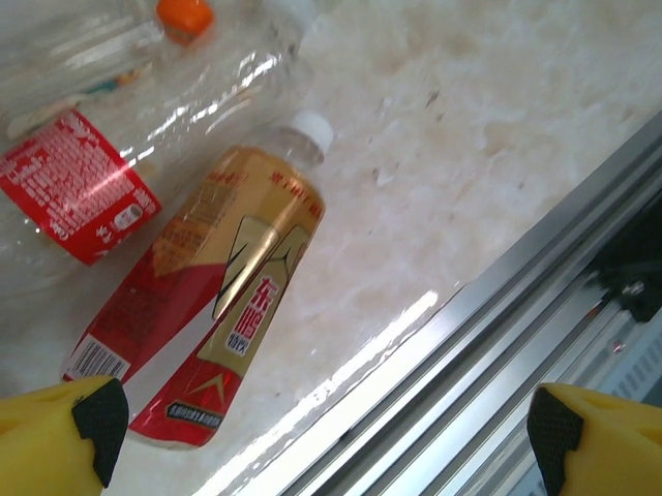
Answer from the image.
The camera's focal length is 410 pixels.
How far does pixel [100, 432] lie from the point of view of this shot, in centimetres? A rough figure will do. 8 centimetres
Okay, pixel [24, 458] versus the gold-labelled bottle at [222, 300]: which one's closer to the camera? pixel [24, 458]
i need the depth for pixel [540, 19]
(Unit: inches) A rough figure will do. 14 inches
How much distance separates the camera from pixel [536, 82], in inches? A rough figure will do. 13 inches
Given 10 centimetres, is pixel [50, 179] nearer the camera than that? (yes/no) no
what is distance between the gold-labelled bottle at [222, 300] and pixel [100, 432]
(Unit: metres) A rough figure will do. 0.10 metres
